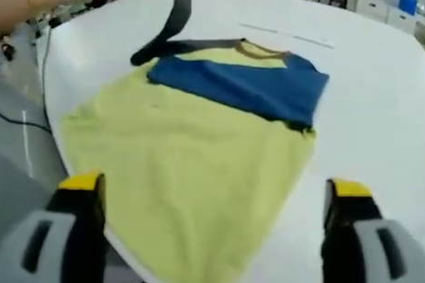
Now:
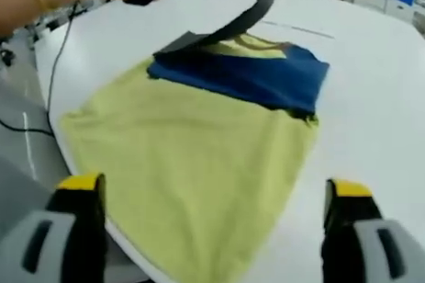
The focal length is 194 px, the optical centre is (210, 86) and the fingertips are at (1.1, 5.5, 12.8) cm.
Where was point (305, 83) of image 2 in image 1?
[303, 94]
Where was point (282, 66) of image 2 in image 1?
[281, 76]
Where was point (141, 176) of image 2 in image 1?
[138, 181]
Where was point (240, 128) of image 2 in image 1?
[237, 137]
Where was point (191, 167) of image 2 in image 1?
[187, 174]
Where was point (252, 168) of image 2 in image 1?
[248, 177]
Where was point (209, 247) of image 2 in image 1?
[202, 252]
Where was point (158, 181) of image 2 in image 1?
[153, 186]
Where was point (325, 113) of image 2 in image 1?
[323, 125]
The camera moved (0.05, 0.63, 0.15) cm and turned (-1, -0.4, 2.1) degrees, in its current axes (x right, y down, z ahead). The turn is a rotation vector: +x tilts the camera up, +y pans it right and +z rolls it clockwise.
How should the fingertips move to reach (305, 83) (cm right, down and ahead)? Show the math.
In image 1: (303, 94)
Lens distortion: small
Without the rotation = (303, 94) rotated by (1, 0.4, -2.1) degrees = (305, 87)
Shift in y = 87 - 83 = 4 px, too small to triangulate
Estimated depth ≈ 27.4 cm
Right of the camera ≈ 14.5 cm
Down from the camera ≈ -0.6 cm
Offset = (right, down, depth) - fingertips = (14.5, -0.6, 27.4) - (1.1, 5.5, 12.8) = (13.4, -6.1, 14.6) cm
Would closing now pinch that exact spot? no
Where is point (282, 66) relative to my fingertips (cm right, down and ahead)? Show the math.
In image 1: (281, 76)
Lens distortion: small
Without the rotation = (281, 76) rotated by (1, 0.4, -2.1) degrees = (282, 70)
Shift in y = 70 - 66 = 4 px, too small to triangulate
Estimated depth ≈ 31.4 cm
Right of the camera ≈ 12.1 cm
Down from the camera ≈ -3.5 cm
Offset = (right, down, depth) - fingertips = (12.1, -3.5, 31.4) - (1.1, 5.5, 12.8) = (11.0, -9.0, 18.6) cm
Would closing now pinch that exact spot? no
